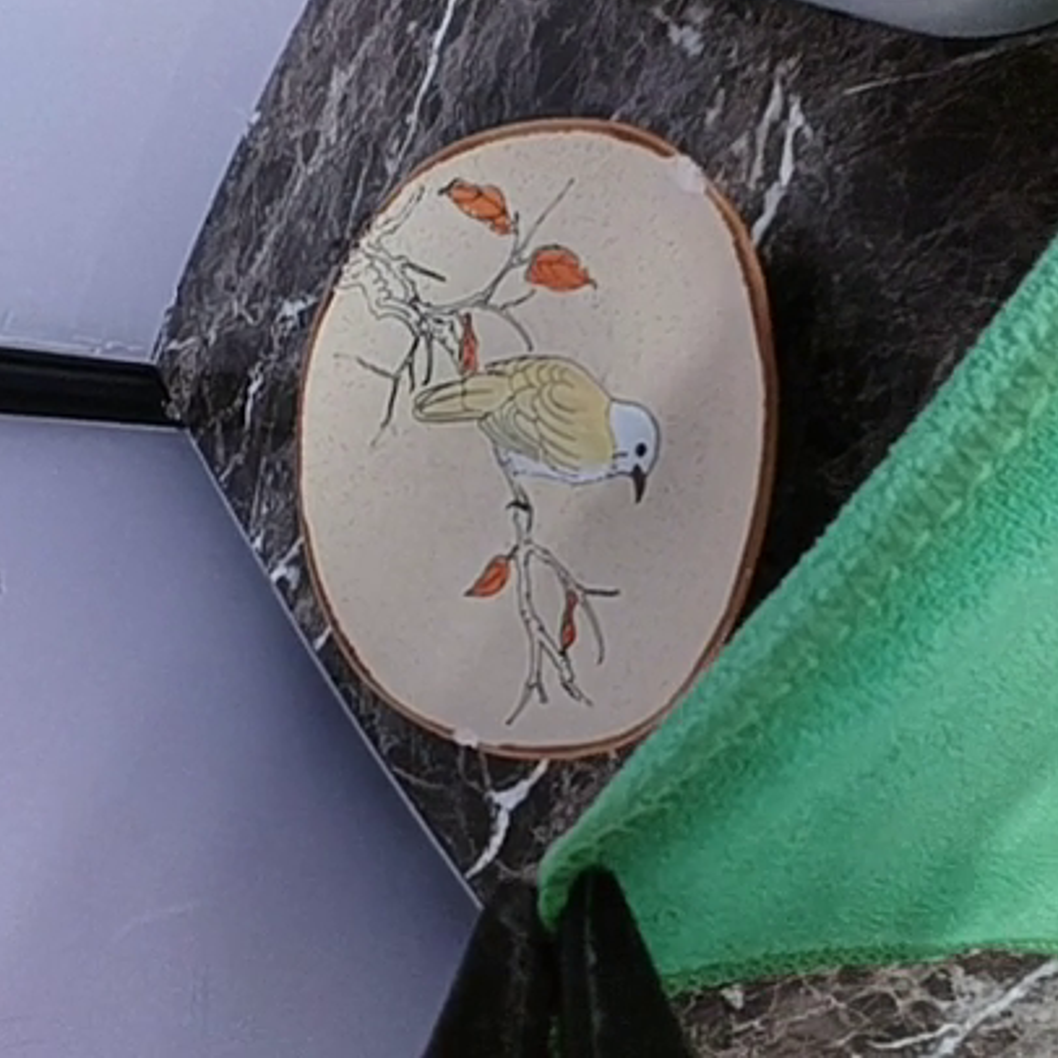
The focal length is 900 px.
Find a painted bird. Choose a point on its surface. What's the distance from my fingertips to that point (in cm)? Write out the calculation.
Where the fingertips would meet: pixel (556, 908), depth: about 9.2 cm
Painted bird: pixel (548, 420), depth: about 27.5 cm
Ahead = object depth - fingertip depth = 27.5 - 9.2 = 18.3 cm
Right of the fingertips: about 0.2 cm
Down from the fingertips: about -5.9 cm
Total distance = sqrt(ahead^2 + right^2 + down^2) = sqrt(18.3^2 + 0.2^2 + (-5.9)^2) = 19.2 cm
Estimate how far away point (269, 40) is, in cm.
44.6
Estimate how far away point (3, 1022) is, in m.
0.208
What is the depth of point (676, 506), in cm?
24.2
